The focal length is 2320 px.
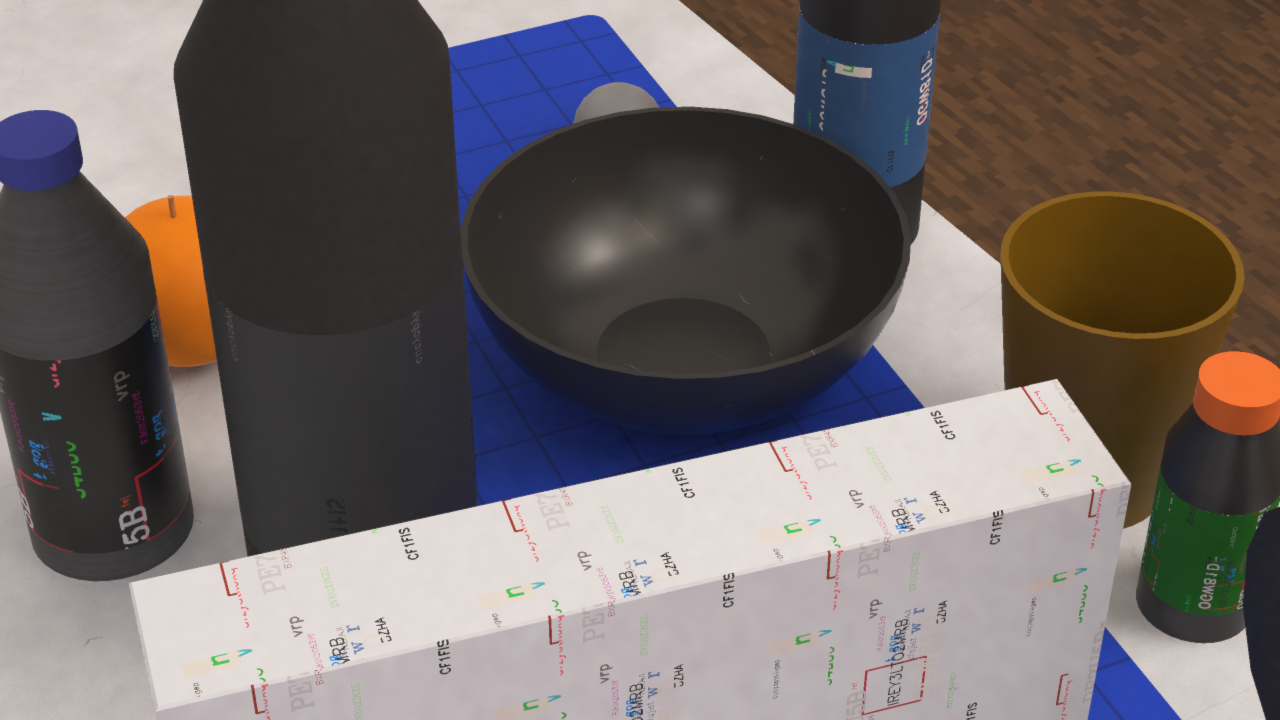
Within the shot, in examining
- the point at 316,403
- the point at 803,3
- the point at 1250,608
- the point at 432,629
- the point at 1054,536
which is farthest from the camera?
the point at 803,3

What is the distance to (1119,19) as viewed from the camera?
2696 millimetres

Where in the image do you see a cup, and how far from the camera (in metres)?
[1123,290], 0.916 metres

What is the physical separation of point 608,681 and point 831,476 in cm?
8.7

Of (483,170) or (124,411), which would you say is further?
(483,170)

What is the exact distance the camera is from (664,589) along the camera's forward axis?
632 millimetres

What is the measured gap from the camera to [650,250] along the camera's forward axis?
1025mm

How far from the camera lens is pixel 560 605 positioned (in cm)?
62.7

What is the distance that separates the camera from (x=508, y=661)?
0.629m

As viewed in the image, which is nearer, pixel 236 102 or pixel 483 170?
pixel 236 102

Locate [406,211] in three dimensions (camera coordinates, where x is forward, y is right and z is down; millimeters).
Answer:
(741, -75, -48)

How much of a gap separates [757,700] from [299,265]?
0.669ft

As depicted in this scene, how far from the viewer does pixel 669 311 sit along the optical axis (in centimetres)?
100.8

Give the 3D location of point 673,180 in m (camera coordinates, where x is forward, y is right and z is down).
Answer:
(1.027, 0.015, -0.080)

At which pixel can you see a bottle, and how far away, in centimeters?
(83, 366), 82.2 centimeters

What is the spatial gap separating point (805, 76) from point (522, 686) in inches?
16.96

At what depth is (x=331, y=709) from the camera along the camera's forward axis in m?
0.619

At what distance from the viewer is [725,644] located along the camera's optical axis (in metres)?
0.653

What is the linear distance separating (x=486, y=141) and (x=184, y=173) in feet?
0.472
